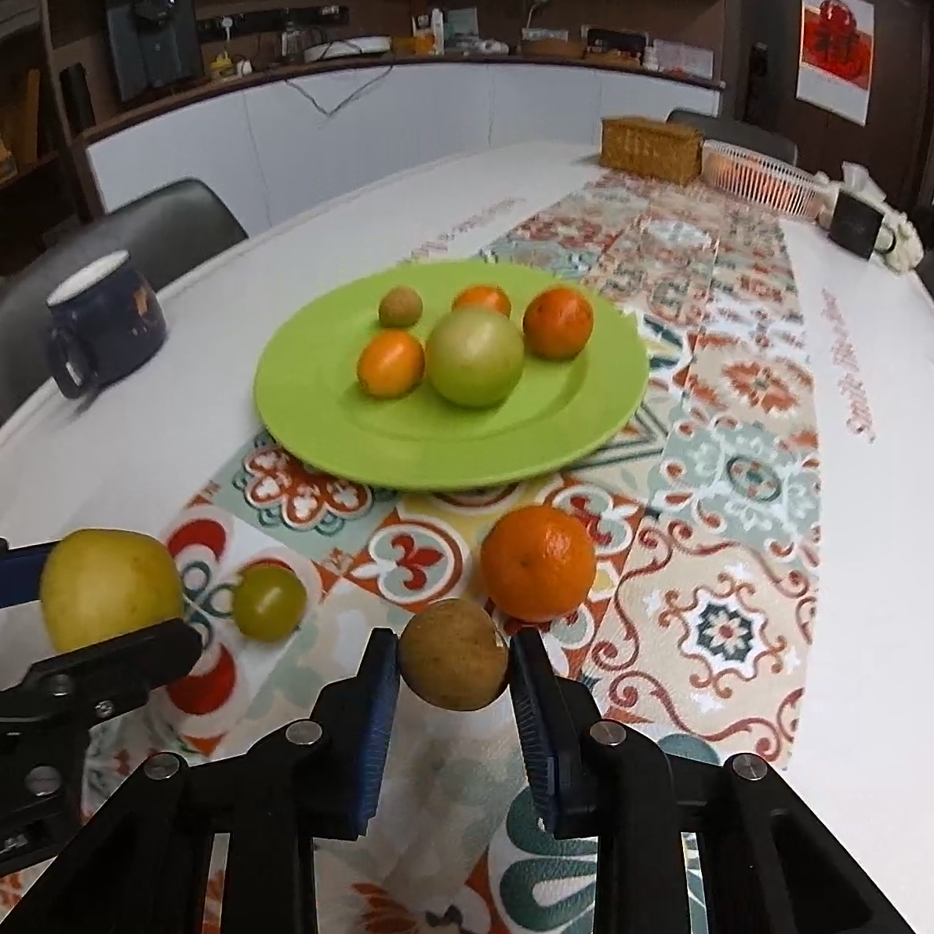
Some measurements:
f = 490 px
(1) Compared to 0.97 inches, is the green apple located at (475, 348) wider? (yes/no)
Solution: yes
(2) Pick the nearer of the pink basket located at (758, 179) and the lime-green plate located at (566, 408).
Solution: the lime-green plate
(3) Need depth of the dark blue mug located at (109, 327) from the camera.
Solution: 10.7 inches
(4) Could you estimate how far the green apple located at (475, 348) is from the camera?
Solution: 8.3 inches
